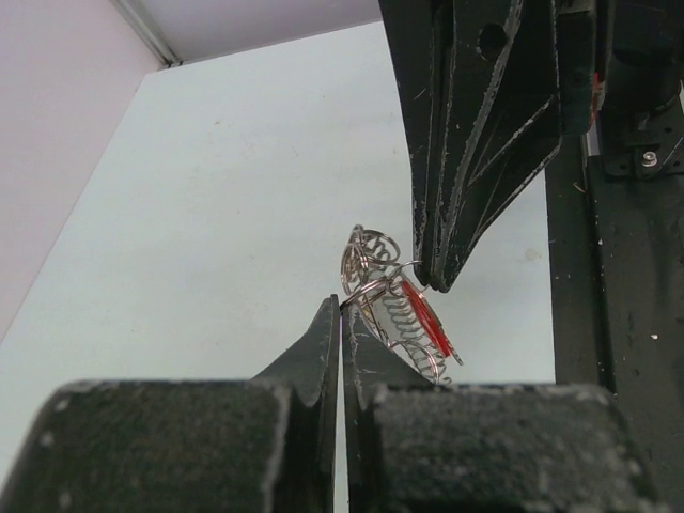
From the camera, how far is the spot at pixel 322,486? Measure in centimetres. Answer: Looks like 6.7 cm.
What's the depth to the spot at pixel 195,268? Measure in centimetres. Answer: Close to 52.4 cm.
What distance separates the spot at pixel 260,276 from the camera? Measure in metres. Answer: The camera is 0.485 m from the spot at pixel 260,276.
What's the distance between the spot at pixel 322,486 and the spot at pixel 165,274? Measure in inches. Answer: Just about 20.6 in.
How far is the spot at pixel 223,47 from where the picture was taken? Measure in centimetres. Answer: The depth is 82.3 cm.
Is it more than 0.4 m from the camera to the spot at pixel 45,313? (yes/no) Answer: yes
